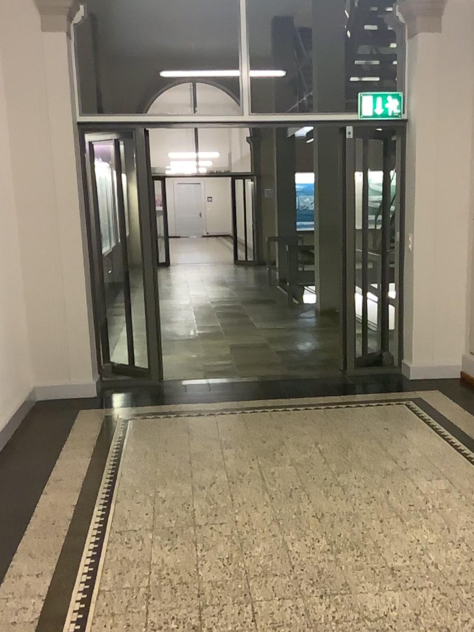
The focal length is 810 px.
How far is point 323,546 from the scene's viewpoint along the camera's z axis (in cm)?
356

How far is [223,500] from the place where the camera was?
415 centimetres

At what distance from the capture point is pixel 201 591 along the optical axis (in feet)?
10.4

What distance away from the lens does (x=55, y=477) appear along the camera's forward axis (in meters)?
4.58

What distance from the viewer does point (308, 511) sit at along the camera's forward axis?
3.97 m

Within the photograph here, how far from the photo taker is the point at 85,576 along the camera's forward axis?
3.35 metres

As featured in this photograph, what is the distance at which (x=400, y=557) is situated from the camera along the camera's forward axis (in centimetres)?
341
